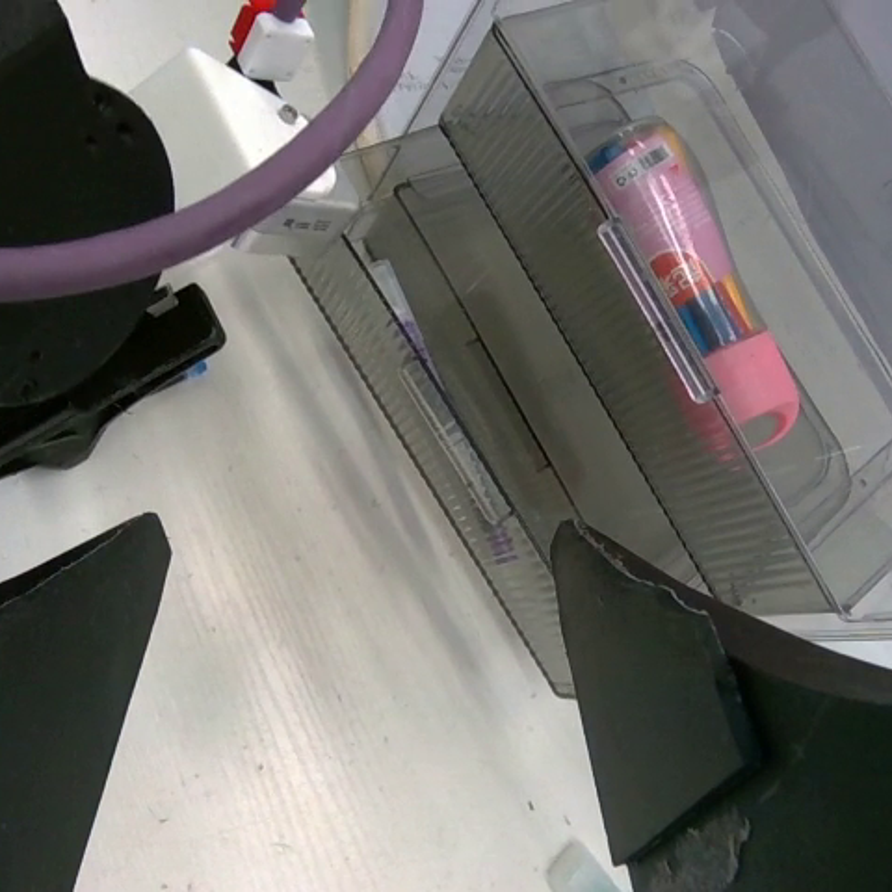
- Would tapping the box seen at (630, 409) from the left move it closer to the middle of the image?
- no
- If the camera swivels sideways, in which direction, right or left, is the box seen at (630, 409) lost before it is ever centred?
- left
